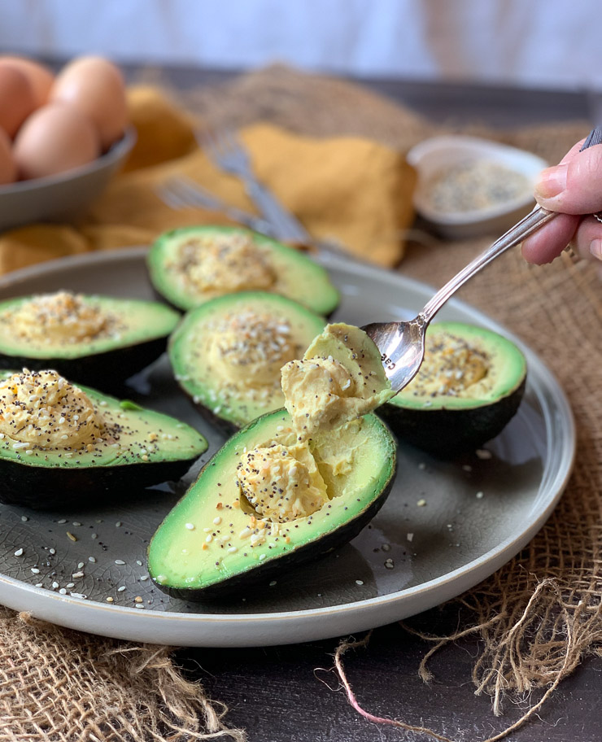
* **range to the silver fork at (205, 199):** 774 millimetres.
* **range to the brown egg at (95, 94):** 716 millimetres.
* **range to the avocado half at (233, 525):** 475 millimetres.
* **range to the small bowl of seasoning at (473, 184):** 803 millimetres.
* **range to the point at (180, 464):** 512 millimetres.
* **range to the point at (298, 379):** 494 millimetres.
